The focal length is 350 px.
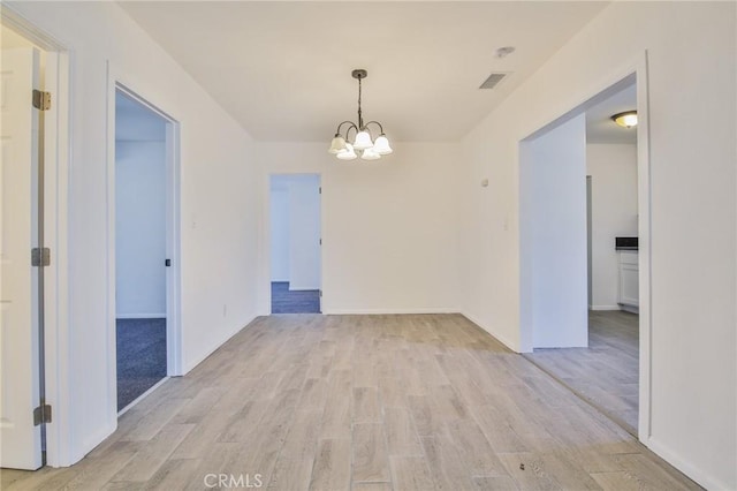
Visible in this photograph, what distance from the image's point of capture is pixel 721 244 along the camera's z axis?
150 cm

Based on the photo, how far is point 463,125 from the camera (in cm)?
450

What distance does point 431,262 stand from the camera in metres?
5.30

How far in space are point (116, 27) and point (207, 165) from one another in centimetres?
144

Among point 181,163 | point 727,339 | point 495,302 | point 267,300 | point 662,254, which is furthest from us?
point 267,300

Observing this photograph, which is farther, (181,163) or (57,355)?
(181,163)

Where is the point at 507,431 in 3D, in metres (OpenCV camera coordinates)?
(0.81, 1.08, 2.04)

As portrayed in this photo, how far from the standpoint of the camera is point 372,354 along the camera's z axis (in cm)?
345

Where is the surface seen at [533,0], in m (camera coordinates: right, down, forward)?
(0.99, -1.46, 2.10)

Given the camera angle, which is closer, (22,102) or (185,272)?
(22,102)

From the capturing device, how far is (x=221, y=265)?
3.80m

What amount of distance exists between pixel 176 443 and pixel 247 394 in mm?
631

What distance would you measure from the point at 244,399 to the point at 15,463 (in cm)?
114

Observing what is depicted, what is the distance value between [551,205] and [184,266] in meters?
3.54

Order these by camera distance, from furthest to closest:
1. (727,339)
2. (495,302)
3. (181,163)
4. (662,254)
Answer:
(495,302)
(181,163)
(662,254)
(727,339)

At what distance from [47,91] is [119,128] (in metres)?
3.34

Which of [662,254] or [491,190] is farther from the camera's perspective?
[491,190]

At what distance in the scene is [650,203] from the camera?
1859 millimetres

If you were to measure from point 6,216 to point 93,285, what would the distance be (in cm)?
49

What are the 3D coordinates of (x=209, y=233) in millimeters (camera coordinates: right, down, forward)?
(-1573, -119, 3471)

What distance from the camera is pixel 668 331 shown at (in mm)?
1761

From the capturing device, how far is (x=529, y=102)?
10.5 feet

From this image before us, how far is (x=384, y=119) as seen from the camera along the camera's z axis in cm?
422
